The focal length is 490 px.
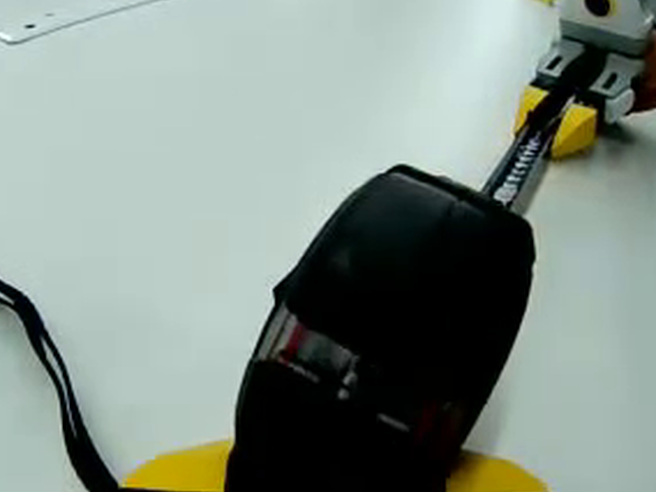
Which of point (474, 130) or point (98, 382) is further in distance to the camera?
point (474, 130)

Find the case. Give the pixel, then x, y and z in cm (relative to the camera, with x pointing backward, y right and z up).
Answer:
(382, 345), at (-7.7, 0.9, -1.6)

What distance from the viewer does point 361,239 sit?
0.082m

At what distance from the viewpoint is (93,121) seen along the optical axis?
24.4cm

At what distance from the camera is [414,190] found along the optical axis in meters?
0.089

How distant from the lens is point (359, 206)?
3.37 inches

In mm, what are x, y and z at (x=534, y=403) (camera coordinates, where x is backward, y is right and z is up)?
(-160, 75, -58)

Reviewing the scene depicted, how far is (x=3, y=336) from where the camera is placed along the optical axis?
13.8cm

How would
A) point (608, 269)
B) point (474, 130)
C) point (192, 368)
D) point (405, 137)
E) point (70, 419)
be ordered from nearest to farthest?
1. point (70, 419)
2. point (192, 368)
3. point (608, 269)
4. point (405, 137)
5. point (474, 130)

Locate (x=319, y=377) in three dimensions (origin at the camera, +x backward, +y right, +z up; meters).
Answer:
(-0.077, -0.001, -0.021)

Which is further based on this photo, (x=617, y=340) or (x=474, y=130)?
(x=474, y=130)

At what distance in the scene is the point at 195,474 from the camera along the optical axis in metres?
0.094

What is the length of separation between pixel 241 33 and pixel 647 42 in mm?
350

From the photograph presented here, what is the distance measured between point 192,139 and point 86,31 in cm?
20.8

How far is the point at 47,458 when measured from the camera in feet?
0.373

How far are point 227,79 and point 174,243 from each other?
0.534 ft

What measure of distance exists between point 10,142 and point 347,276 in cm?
23.0

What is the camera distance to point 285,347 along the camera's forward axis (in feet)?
0.259
